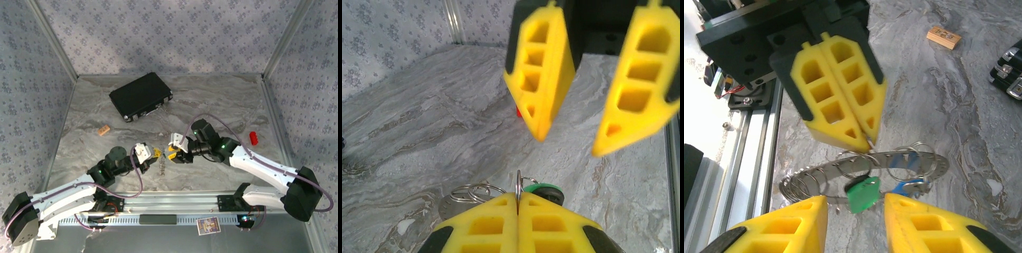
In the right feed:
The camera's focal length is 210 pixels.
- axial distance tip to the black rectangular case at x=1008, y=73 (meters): 0.248
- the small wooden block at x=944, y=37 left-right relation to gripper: right
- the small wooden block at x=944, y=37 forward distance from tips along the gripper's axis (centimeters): 37.3
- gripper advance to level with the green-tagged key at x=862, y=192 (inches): 1.0
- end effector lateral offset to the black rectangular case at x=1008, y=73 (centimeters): right by 23.9
